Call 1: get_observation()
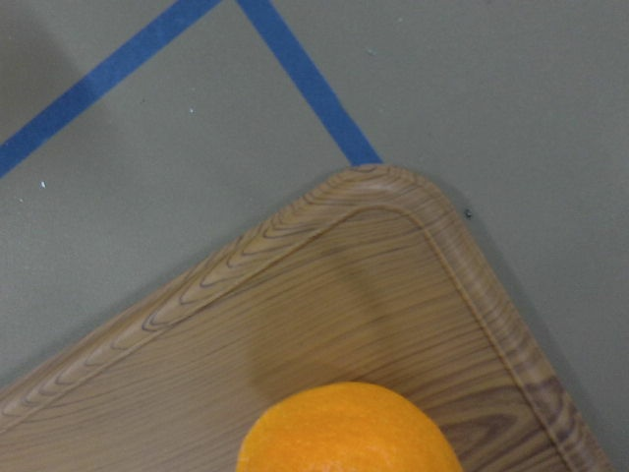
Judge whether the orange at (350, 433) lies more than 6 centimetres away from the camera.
yes
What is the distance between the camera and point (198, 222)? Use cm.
roughly 17.6 centimetres
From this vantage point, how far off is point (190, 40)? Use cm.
roughly 16.9 centimetres
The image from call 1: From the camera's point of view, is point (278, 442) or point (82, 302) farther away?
point (82, 302)
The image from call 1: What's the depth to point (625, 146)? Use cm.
roughly 16.3 centimetres
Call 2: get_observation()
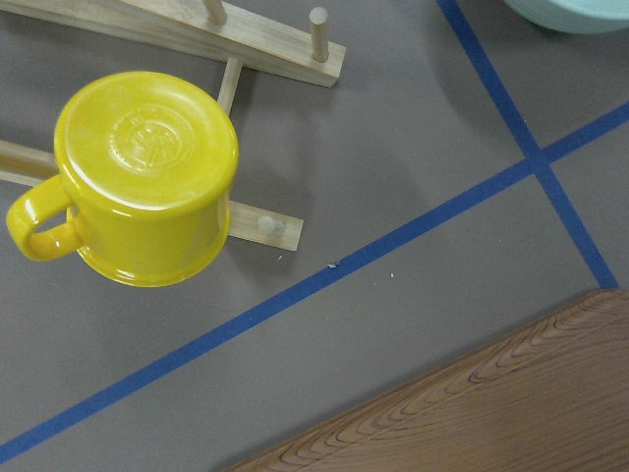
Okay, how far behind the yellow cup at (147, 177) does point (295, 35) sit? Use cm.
roughly 8.4 centimetres
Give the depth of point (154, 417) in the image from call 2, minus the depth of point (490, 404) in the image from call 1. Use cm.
10.8 centimetres
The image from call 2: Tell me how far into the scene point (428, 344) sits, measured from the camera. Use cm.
roughly 26.6 centimetres
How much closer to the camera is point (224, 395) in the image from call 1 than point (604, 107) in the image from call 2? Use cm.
10.2 centimetres
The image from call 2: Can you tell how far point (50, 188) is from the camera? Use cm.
roughly 16.8 centimetres
